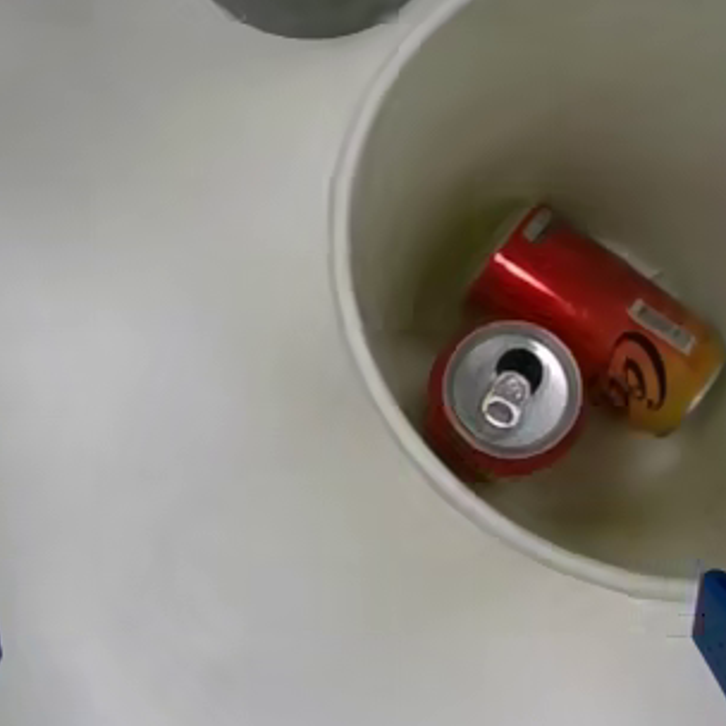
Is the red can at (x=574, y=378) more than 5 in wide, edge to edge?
No
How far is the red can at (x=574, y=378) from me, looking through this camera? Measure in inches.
14.3 in
